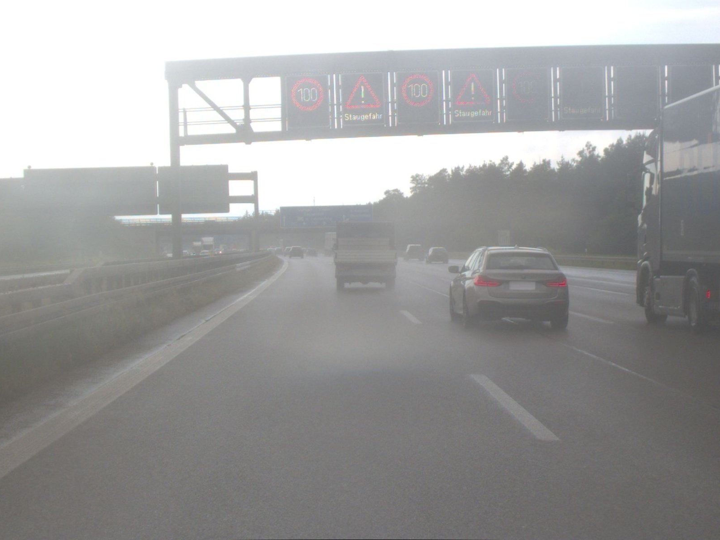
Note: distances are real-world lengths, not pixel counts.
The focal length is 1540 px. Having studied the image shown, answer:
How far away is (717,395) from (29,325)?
24.3 feet

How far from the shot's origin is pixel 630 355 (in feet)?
83.4

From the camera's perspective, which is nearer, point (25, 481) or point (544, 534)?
point (544, 534)

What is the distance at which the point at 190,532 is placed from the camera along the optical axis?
7.88 metres

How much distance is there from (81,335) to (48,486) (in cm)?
1032

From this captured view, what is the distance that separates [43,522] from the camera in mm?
8390

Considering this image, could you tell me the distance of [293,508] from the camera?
8.76 meters

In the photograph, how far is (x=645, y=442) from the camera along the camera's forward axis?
11.8 m

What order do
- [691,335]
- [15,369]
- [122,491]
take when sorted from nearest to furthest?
[122,491] → [15,369] → [691,335]

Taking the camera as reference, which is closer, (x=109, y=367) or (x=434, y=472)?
(x=434, y=472)

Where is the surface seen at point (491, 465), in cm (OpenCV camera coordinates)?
(89, 132, 1047)

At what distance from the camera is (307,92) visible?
5313 centimetres

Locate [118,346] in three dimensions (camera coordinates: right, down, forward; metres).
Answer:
(-3.38, 1.06, 21.53)

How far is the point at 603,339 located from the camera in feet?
83.5

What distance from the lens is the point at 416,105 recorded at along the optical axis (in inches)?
2098

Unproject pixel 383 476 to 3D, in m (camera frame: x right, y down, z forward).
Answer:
(0.16, 1.37, 10.27)

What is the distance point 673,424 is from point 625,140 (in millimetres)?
41262

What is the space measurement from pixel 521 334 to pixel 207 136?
29.9 metres

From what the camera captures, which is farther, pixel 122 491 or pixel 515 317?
pixel 515 317

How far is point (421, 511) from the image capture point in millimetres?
8650

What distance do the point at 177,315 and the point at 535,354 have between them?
313 inches

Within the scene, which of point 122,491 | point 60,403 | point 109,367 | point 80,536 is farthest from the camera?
point 109,367

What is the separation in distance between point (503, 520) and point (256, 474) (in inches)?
83.1
